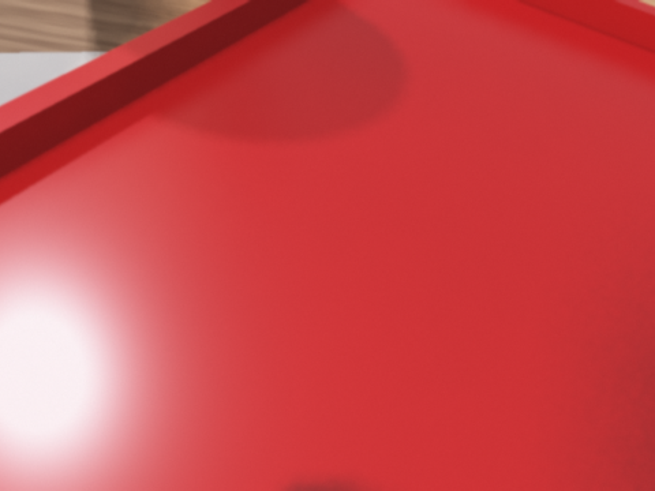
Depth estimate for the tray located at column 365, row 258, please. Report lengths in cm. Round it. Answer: Close to 15 centimeters.
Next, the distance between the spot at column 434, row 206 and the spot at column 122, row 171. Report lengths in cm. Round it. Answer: Close to 7 centimeters.
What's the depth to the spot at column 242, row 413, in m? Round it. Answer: I'd say 0.12 meters.
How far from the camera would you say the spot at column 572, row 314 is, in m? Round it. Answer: Roughly 0.15 meters.
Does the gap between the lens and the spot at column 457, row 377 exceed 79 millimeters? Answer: yep
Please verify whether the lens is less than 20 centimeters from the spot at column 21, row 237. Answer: yep
